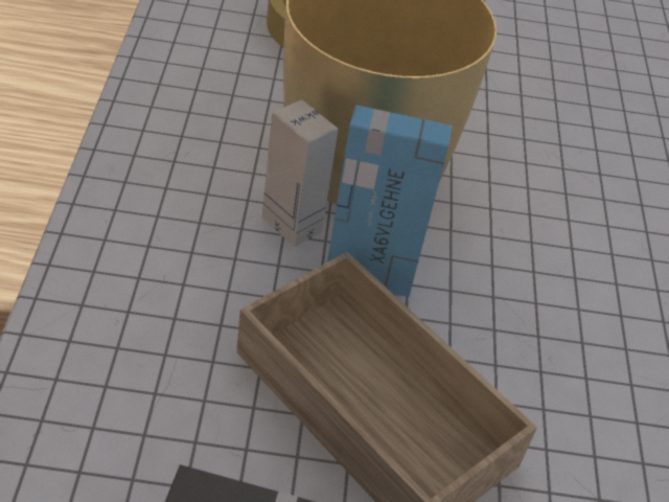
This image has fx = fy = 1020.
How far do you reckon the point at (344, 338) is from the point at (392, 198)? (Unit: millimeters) 82
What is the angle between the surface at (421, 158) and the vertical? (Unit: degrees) 0
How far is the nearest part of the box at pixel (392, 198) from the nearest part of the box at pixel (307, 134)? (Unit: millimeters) 19
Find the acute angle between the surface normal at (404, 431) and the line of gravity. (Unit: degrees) 0
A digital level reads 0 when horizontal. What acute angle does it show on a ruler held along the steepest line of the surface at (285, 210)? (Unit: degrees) 90
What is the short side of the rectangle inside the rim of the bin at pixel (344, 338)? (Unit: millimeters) 66
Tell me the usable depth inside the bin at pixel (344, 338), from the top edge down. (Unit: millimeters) 32
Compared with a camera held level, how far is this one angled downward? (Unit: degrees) 45
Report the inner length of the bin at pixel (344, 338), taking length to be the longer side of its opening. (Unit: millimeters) 134
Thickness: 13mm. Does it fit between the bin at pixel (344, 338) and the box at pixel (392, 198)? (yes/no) No.
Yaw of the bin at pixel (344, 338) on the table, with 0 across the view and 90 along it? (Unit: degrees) 49
